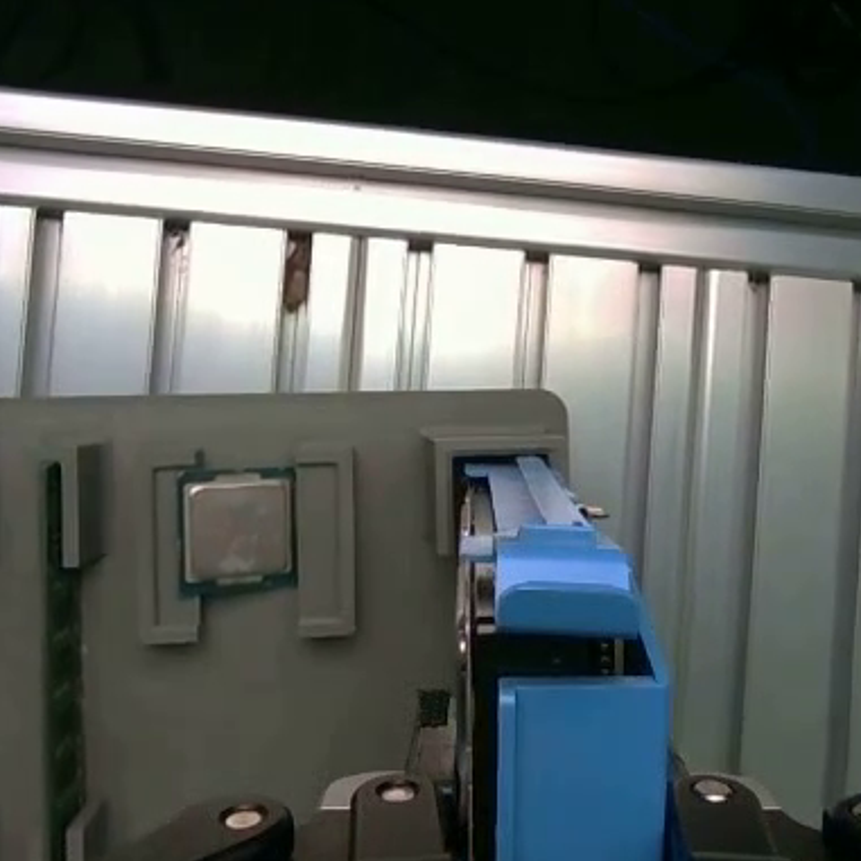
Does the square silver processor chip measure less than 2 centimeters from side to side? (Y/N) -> N.
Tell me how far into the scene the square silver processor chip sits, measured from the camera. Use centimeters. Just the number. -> 27.6
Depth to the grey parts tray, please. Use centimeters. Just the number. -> 27.4
